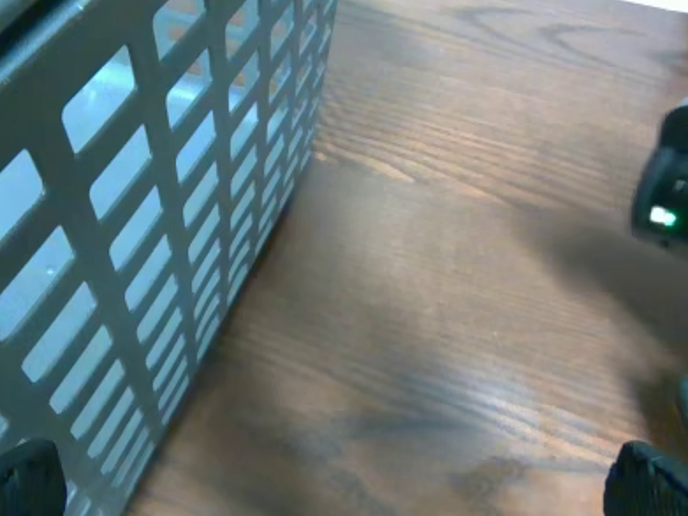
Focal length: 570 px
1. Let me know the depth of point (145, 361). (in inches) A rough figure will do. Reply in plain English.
Estimated at 8 inches.
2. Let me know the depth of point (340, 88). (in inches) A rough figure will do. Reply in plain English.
Estimated at 19 inches.
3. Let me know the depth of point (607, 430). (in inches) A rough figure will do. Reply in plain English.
Estimated at 13 inches.
